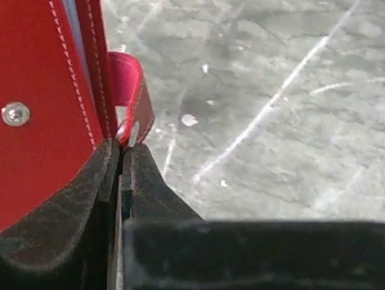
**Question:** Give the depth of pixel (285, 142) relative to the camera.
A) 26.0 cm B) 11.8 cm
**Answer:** A

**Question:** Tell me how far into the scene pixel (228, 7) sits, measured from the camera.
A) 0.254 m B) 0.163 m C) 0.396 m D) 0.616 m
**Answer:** A

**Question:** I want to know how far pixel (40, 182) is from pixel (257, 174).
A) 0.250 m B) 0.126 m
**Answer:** B

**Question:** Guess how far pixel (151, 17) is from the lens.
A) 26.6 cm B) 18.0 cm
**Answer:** A

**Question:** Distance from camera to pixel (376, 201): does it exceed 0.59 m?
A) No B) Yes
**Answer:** A

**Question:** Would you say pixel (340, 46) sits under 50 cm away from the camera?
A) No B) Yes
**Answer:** B

